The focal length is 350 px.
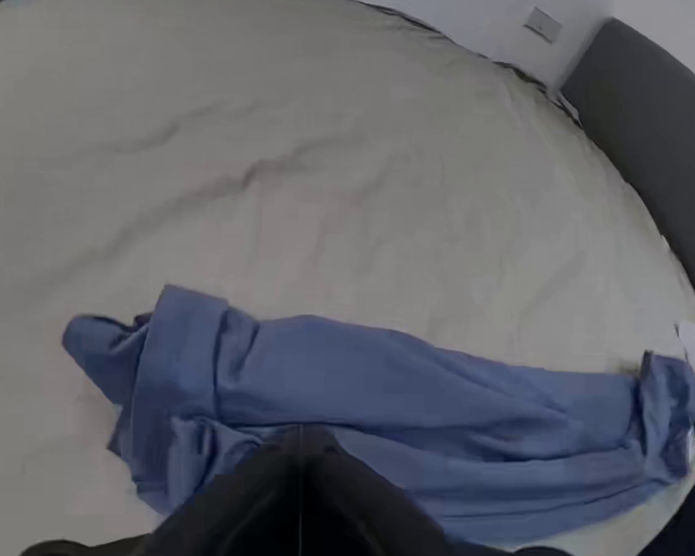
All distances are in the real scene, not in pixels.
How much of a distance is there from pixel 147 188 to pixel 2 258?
0.413 ft

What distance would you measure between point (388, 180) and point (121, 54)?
15.93 inches

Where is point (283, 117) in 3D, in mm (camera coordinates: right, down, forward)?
(-69, -180, 366)

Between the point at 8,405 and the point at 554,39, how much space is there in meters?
1.820

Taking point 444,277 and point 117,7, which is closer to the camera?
point 444,277

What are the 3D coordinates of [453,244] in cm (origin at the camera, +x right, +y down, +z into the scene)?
(10.5, -3.2, 34.0)

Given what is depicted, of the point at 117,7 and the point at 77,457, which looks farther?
the point at 117,7

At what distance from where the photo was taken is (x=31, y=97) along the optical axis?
256mm

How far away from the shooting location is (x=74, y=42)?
34.7cm

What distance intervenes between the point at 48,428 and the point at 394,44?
93.8cm

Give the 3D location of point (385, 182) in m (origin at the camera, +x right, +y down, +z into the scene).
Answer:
(0.041, -0.099, 0.359)

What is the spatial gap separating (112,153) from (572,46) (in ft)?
5.739

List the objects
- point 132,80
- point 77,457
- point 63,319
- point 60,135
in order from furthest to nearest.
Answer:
point 132,80 > point 60,135 > point 63,319 > point 77,457

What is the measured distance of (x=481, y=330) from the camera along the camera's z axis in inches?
11.36

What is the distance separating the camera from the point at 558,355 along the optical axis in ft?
1.021

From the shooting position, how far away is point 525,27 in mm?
1093

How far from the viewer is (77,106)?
271mm

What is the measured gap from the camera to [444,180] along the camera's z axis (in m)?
0.410

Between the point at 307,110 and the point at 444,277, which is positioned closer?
the point at 444,277

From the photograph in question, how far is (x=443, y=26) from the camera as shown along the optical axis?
109.6cm

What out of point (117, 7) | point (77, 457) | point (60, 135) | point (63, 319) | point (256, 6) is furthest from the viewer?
point (256, 6)

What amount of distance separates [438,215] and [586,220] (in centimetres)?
38.2

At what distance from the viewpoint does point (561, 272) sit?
40.0 centimetres
